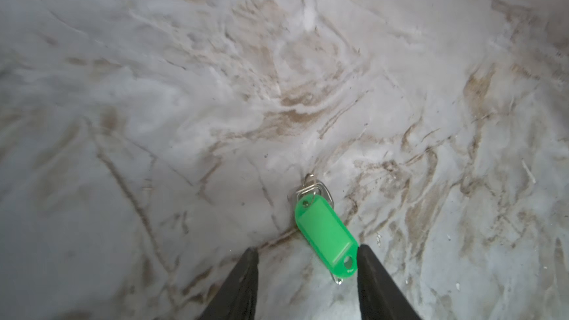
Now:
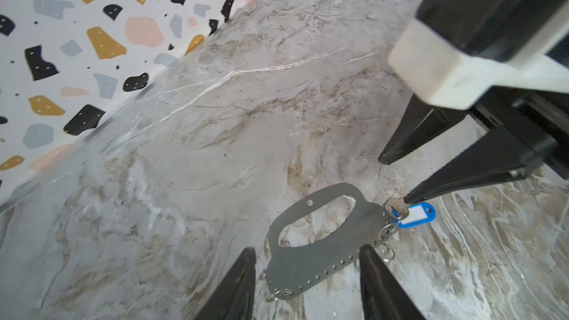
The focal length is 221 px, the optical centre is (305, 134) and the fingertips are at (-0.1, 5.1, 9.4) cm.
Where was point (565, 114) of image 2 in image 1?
out of view
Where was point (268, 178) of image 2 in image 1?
[441, 64]
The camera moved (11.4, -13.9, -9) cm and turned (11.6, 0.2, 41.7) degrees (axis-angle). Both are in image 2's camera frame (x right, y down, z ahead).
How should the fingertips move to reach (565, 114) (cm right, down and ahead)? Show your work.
Same point in image 1: out of view, so can't triangulate
Depth ≈ 10.8 cm
Right of the camera = (x − centre x) × depth / focal length = (565 − 305) × 10.8 / 221 = 12.7 cm
Down from the camera = (y − centre y) × depth / focal length = (114 − 134) × 10.8 / 221 = -1.0 cm
Offset = (right, down, depth) − fingertips = (12.7, -1.0, 10.8) − (-0.1, 5.1, 9.4) = (12.8, -6.1, 1.4) cm
Would the fingertips close on that exact spot? no
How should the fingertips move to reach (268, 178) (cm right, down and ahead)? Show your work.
Same point in image 1: (441, 64)
Lens distortion: small
Without the rotation = (441, 64) rotated by (-11.6, -0.2, -41.7) degrees = (370, 42)
Parallax in y = 42 − 178 = -136 px
Pixels from centre = 42 − 134 = -92 px
Depth = (focal length × move down − pixels from centre × move ahead) / parallax = (221 × (-13.9) − (-92) × (-9)) / (-136) = (-3071.9 − 828) / (-136) = -3899.9 / (-136) = 28.7 cm
Right of the camera ≈ -4.8 cm
Down from the camera ≈ 5.3 cm
Offset = (right, down, depth) − fingertips = (-4.8, 5.3, 28.7) − (-0.1, 5.1, 9.4) = (-4.7, 0.2, 19.3) cm
Would the fingertips close on that exact spot? no
